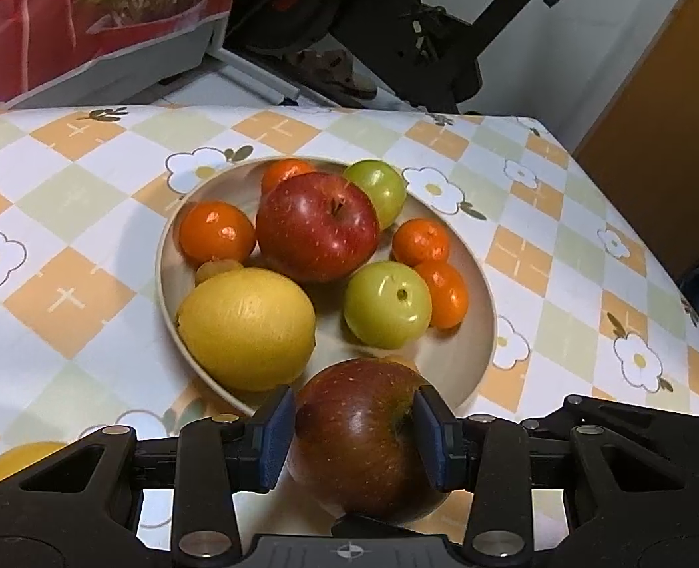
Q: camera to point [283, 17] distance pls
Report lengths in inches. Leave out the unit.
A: 46.4
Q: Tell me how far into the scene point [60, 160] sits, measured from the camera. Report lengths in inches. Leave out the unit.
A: 11.8
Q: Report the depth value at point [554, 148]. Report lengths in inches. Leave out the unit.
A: 21.4
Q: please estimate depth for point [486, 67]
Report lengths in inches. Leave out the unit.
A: 52.1
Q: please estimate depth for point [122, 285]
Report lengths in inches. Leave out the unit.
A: 10.2
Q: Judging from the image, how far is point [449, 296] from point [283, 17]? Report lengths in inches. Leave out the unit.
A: 45.7
